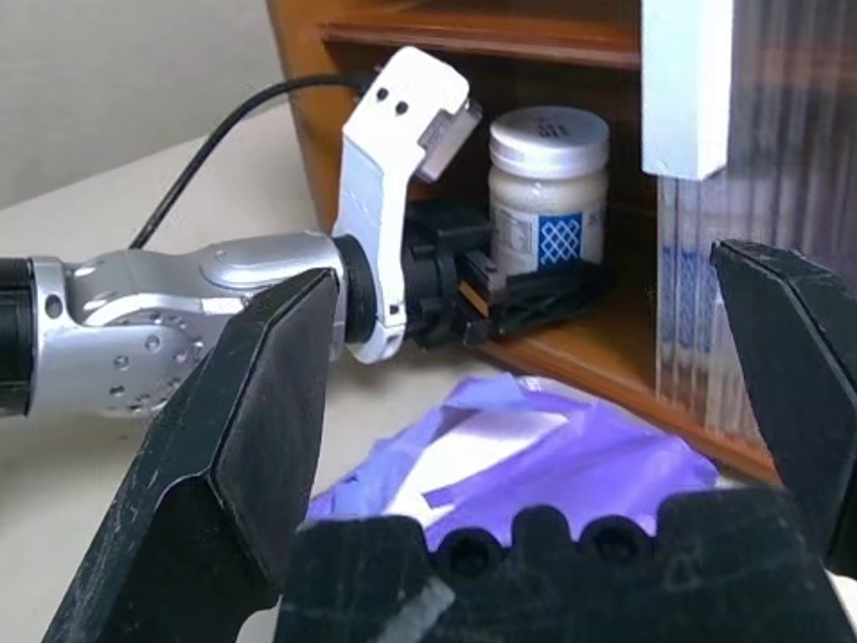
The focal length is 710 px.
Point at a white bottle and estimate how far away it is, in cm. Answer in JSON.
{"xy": [548, 148], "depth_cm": 27.9}
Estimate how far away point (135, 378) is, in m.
0.243
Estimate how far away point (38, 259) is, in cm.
23.8
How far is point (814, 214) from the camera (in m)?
0.208
